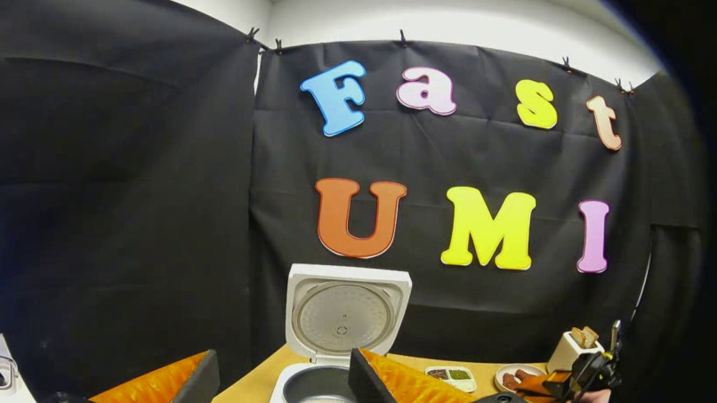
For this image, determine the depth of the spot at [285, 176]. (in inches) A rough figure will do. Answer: That's 39 inches.
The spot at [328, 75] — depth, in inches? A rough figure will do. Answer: 40 inches, roughly.
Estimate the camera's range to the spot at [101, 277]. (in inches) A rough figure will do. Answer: Estimated at 18 inches.
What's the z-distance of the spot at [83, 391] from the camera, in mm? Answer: Somewhere near 304 millimeters.
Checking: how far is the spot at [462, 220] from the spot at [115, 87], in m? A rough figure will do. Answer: ~1.12 meters
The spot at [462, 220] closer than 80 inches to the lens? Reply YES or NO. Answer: YES
